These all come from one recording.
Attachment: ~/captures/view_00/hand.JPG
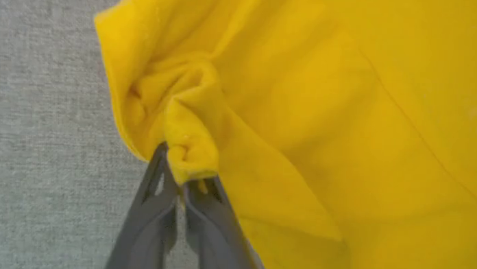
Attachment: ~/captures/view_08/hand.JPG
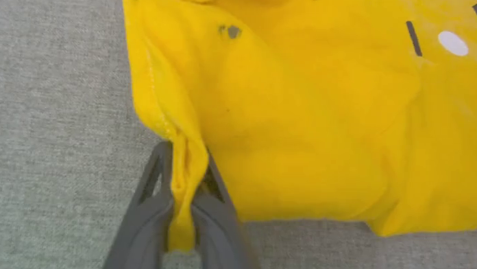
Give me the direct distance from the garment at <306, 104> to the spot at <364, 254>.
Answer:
0.063 m
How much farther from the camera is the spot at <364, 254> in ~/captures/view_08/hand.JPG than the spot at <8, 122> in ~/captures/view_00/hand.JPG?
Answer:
0.035 m
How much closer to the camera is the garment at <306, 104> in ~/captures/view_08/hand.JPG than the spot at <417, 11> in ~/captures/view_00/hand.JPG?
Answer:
0.029 m
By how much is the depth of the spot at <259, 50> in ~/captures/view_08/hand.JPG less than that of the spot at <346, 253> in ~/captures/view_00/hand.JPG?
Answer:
0.024 m
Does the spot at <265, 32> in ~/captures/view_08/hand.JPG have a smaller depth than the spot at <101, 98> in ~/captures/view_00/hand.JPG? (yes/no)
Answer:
No
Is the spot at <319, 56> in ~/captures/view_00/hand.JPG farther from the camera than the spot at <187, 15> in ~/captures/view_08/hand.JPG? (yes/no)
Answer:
Yes
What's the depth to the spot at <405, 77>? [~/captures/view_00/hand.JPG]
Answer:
0.139 m
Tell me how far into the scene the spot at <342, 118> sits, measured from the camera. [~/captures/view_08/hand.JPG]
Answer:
0.135 m
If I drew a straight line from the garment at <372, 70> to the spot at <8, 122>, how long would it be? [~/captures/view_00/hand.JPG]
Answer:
0.129 m
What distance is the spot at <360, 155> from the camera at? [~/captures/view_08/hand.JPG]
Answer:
0.119 m
